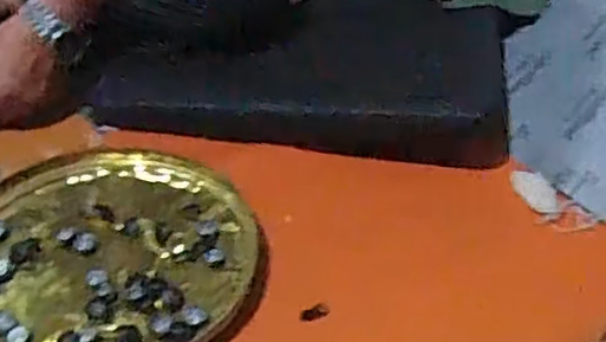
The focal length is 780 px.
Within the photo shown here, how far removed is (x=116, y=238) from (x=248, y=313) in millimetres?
146

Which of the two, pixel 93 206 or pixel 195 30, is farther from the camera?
pixel 195 30

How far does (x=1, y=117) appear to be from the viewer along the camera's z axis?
2.573 ft

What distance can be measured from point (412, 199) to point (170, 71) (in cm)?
28.8

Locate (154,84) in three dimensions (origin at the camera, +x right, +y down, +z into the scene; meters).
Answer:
(-0.157, -0.091, 0.825)

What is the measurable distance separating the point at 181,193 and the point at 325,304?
0.18 metres

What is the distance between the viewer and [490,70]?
2.852ft

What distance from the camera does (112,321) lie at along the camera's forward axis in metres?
0.62

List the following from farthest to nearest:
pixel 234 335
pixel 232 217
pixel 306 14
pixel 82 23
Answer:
pixel 306 14, pixel 82 23, pixel 232 217, pixel 234 335

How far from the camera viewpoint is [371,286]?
2.246 ft

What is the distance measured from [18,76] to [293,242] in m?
0.31

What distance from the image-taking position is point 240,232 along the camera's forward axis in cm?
69.9

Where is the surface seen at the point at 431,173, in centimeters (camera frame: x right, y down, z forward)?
(13.0, 0.2, 78.2)

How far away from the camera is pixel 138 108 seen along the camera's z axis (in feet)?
2.72

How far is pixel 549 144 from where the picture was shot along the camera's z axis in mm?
778

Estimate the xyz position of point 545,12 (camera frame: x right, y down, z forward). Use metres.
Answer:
(0.274, -0.179, 0.874)

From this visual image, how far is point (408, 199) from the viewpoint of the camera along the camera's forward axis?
0.76m

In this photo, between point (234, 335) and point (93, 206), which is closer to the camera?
point (234, 335)

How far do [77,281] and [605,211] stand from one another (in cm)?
48.8

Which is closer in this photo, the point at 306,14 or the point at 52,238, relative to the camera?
the point at 52,238

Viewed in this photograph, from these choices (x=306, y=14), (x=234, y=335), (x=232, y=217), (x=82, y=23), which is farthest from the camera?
(x=306, y=14)

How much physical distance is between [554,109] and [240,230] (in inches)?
13.77

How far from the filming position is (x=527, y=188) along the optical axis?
76.3 cm
